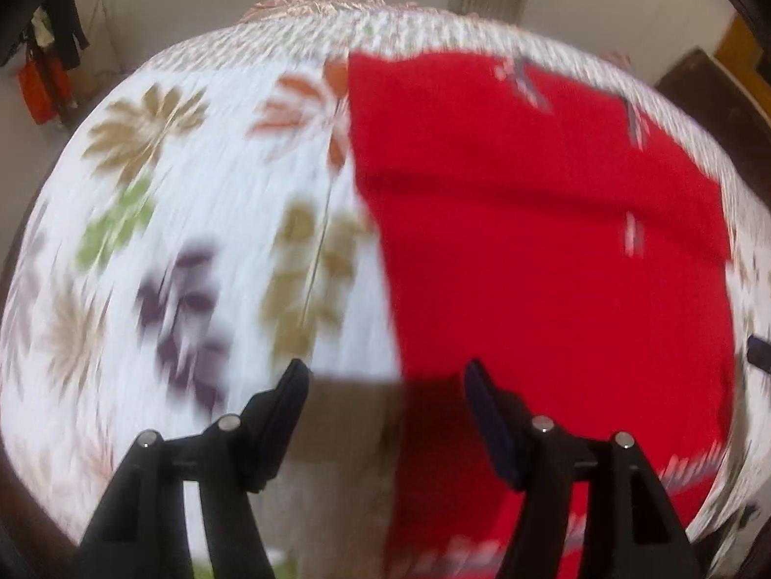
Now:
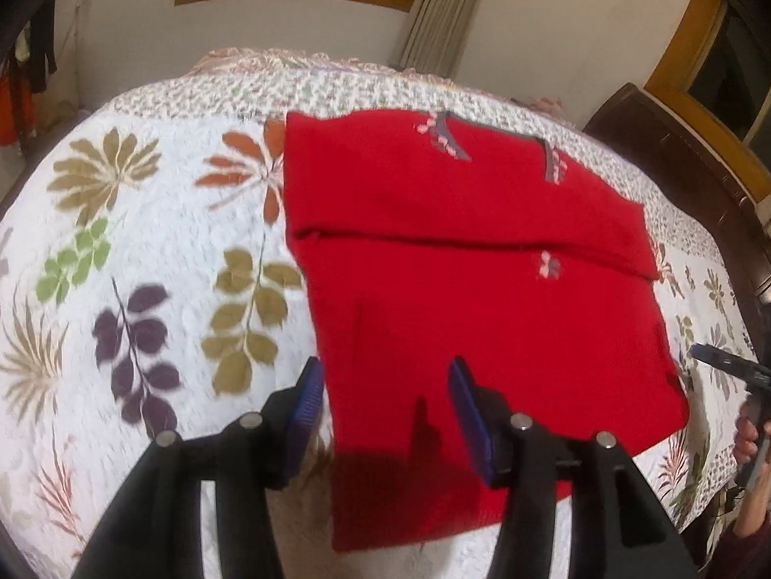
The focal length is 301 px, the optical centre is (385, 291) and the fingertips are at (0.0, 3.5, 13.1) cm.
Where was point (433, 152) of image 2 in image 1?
[512, 100]
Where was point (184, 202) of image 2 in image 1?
[235, 154]
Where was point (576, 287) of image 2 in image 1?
[655, 265]
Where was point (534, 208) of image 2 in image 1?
[619, 172]
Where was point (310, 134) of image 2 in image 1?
[376, 73]
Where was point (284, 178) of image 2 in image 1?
[350, 121]
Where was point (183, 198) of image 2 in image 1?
[233, 150]
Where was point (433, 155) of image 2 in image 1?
[512, 103]
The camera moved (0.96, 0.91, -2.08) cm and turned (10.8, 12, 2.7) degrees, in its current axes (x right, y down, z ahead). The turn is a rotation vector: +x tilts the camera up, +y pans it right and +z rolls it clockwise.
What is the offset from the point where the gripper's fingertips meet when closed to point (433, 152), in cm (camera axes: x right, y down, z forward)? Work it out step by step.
In image 1: (512, 100)
Lens distortion: too large to triangulate
Estimated depth ≈ 29.3 cm
Right of the camera ≈ 5.0 cm
Down from the camera ≈ -14.8 cm
Offset = (right, down, depth) - fingertips = (5.0, -14.8, 29.3) - (0.0, 3.5, 13.1) = (5.0, -18.3, 16.2) cm
If I closed now, would that point be between the fingertips? no
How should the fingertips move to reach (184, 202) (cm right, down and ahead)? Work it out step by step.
In image 1: (235, 154)
Lens distortion: too large to triangulate
Estimated depth ≈ 17.8 cm
Right of the camera ≈ -14.8 cm
Down from the camera ≈ -6.5 cm
Offset = (right, down, depth) - fingertips = (-14.8, -6.5, 17.8) - (0.0, 3.5, 13.1) = (-14.8, -10.0, 4.7) cm
If I closed now, would that point be between the fingertips? no
